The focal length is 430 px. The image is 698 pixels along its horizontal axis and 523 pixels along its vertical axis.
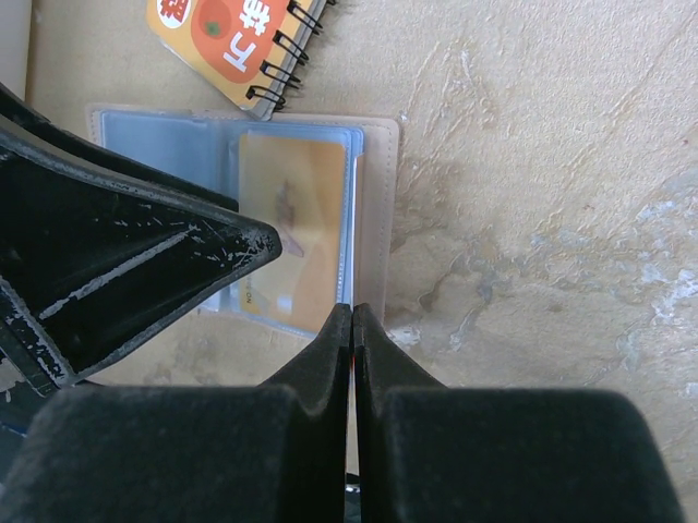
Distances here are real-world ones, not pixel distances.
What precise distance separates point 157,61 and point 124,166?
7.6 cm

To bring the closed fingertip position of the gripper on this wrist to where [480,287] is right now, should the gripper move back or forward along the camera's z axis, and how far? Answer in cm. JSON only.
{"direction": "forward", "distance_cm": 2.4}

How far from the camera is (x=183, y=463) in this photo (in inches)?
1.22

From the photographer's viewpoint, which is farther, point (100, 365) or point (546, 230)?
point (546, 230)

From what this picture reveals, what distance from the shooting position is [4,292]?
0.355ft

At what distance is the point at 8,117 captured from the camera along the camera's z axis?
0.14 metres

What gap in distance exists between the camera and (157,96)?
216mm

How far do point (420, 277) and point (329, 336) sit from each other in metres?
0.08

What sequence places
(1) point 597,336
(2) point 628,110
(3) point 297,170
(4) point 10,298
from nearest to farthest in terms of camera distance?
(4) point 10,298 → (2) point 628,110 → (1) point 597,336 → (3) point 297,170

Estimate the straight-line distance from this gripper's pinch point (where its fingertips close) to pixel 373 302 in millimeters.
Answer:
45

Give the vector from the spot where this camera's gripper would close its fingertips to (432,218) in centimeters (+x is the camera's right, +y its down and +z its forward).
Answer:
(3.2, -3.6, 2.5)

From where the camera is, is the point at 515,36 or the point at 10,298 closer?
the point at 10,298

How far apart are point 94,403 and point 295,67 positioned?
6.96 inches

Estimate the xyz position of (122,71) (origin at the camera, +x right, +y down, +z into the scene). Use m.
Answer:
(-0.122, -0.103, 0.221)

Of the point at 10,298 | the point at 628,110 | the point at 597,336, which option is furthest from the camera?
the point at 597,336

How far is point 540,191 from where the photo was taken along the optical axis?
6.15 inches

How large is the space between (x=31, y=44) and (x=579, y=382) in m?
0.34

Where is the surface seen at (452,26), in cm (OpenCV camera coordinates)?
(3.5, -8.8, 15.5)

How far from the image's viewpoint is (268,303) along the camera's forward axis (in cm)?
20.5

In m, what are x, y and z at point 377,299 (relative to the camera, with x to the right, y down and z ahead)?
(0.010, 0.014, 0.193)

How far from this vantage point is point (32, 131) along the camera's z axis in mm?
149

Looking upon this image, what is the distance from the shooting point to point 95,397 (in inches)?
1.35

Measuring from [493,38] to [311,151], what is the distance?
0.261 ft

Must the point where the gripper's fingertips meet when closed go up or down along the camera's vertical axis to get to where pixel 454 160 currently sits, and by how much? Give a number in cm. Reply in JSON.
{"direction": "up", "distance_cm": 5.7}

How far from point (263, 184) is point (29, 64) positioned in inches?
7.13

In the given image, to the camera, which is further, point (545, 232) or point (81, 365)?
point (545, 232)

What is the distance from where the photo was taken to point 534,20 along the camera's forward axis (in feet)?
0.47
